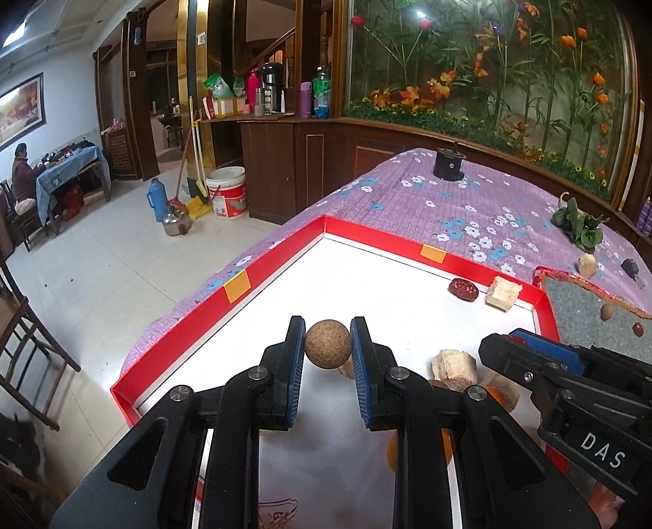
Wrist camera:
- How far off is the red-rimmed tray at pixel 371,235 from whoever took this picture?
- 26.8 cm.
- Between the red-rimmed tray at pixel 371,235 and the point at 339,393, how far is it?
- 16.9 cm.
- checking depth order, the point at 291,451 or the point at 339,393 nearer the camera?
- The point at 291,451.
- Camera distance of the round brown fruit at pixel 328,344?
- 10.9 cm.
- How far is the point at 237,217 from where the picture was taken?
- 187.6 cm.
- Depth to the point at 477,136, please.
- 109.6 cm.
